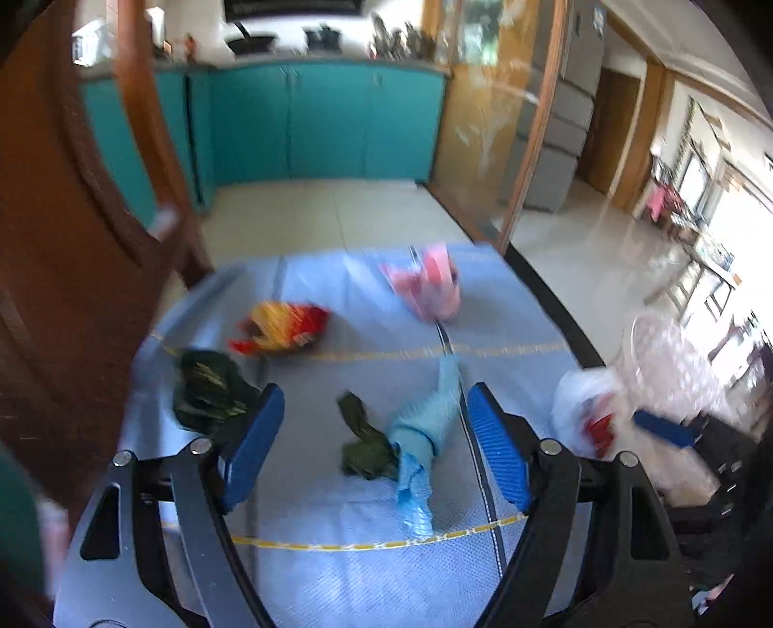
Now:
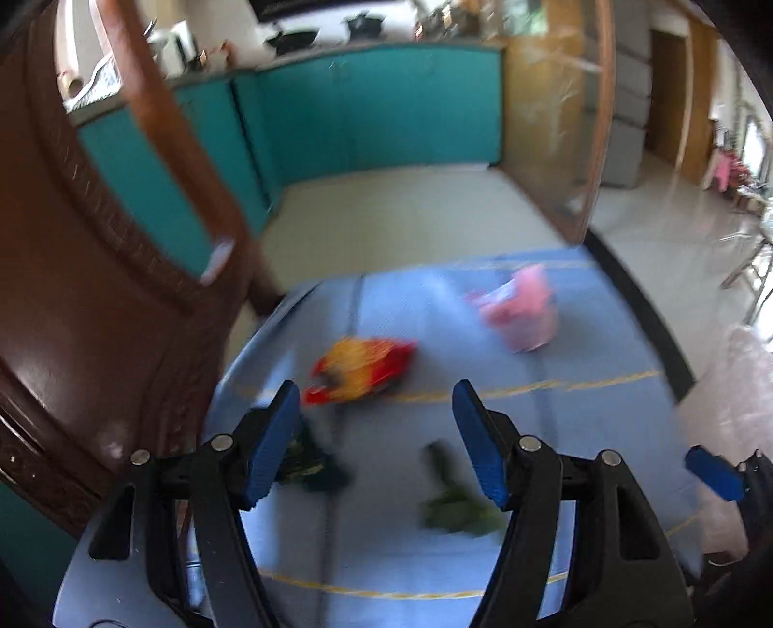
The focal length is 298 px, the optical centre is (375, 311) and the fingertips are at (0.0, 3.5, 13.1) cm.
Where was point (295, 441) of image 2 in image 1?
[221, 383]
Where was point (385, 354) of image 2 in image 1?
[304, 317]
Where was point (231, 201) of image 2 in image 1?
[183, 176]
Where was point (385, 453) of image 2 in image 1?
[303, 403]
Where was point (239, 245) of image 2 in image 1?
[183, 215]
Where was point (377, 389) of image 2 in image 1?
[295, 345]
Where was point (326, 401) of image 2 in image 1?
[249, 351]
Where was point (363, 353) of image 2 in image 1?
[284, 313]
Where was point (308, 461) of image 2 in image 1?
[233, 402]
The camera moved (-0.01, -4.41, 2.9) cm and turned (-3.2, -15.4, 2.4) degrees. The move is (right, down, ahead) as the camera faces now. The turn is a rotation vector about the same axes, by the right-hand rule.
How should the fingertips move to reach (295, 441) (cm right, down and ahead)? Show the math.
In image 1: (221, 383)
Lens distortion: noticeable, but triangulation still works here
Without the rotation = (221, 383) rotated by (3.2, 15.4, -2.4) degrees = (316, 364)
Shift in y = 364 - 441 = -77 px
Pixels from centre = 364 - 311 = 53 px
Depth = (focal length * move down - pixels from centre * move ahead) / shift = (298 * (-4.41) - 53 * 2.9) / (-77) = (-1314.18 - 153.7) / (-77) = -1467.88 / (-77) = 19.1 cm
Right of the camera: about -5.6 cm
Down from the camera: about 9.2 cm
From the fingertips = (right, down, depth) - fingertips = (-5.6, 9.2, 19.1) - (0.0, 3.5, 13.1) = (-5.6, 5.7, 6.0) cm
If I closed now, would that point be between the fingertips? no
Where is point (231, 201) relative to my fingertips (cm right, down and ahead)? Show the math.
In image 1: (183, 176)
Lens distortion: too large to triangulate
Depth: about 25.2 cm
Right of the camera: about -14.0 cm
Down from the camera: about -10.7 cm
From the fingertips = (right, down, depth) - fingertips = (-14.0, -10.7, 25.2) - (0.0, 3.5, 13.1) = (-14.0, -14.2, 12.1) cm
If I closed now, would that point be between the fingertips? no
